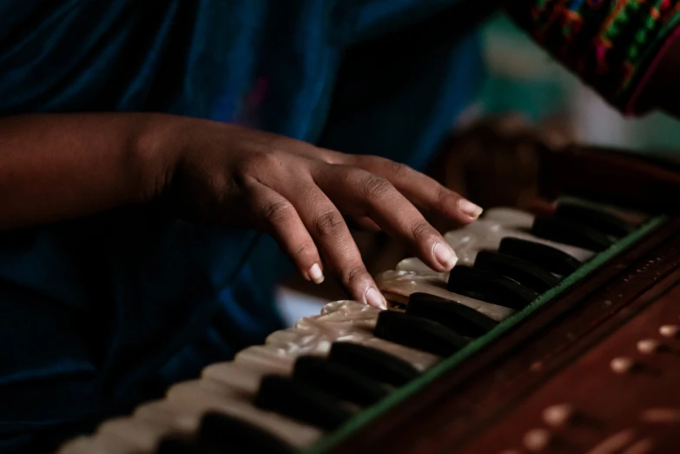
[INFO] Euclidean distance the black key near (300, 402) to the white key near (345, 335) (inches): 3.0
[INFO] distance from camera to the white key near (345, 335) (inches): 22.5
[INFO] closer: the black key near (300, 402) or the surface at (610, 90): black key near (300, 402)
[INFO] depth of the surface at (95, 8) (inches): 29.2
[INFO] direct distance the surface at (95, 8)–the surface at (11, 63) (inches): 2.6
[INFO] the surface at (610, 90)–the surface at (97, 270) distance (inches): 15.2
[INFO] measured depth of the surface at (11, 63) (inches): 28.3
[INFO] measured depth of the surface at (97, 270) (inches): 31.0
